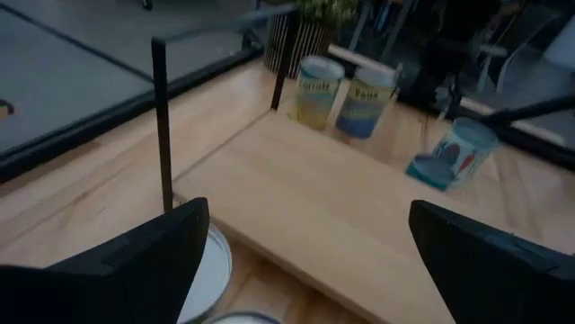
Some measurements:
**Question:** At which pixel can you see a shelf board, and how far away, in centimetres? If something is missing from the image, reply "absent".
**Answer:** (x=359, y=225), 29.1 cm

